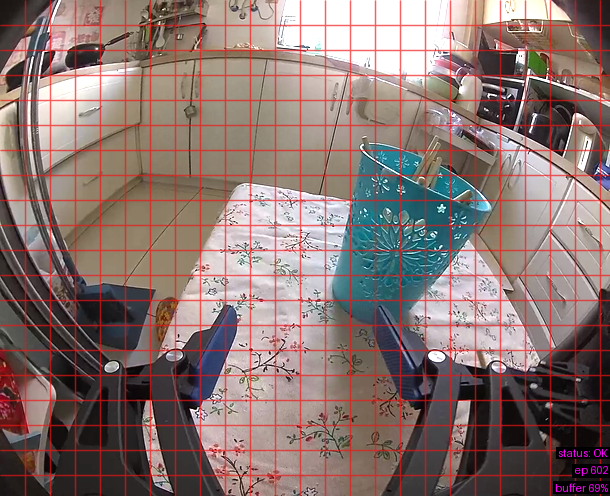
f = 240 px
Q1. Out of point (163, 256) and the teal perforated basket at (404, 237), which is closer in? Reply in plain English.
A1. Comparing how far point (163, 256) and the teal perforated basket at (404, 237) are from the camera, the nearer is the teal perforated basket at (404, 237).

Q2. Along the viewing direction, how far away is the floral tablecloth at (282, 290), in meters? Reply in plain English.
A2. The distance from the camera to the floral tablecloth at (282, 290) is 0.247 m.

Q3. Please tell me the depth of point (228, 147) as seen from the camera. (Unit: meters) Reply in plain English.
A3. Measured from the camera, point (228, 147) is 1.075 m away.

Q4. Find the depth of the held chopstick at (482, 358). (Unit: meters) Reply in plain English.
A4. The range from the camera to the held chopstick at (482, 358) is 0.204 m.

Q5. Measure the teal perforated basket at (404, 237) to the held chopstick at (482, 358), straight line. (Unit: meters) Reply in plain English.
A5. A string stretched from the teal perforated basket at (404, 237) to the held chopstick at (482, 358) would measure 0.212 m.

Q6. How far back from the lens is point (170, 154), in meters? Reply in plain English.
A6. Point (170, 154) appears at a camera distance of 1.090 m.

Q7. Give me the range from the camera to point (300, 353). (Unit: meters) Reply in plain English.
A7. From where the picture was taken, point (300, 353) is about 0.195 m away.

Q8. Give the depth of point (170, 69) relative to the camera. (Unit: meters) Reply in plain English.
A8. Seen from the camera, point (170, 69) lies at a depth of 0.776 m.

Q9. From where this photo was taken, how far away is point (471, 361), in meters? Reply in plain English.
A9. Judging by eye, point (471, 361) is 0.201 m from the camera.

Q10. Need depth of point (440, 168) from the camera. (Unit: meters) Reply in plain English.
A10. The depth of point (440, 168) is 0.221 m.

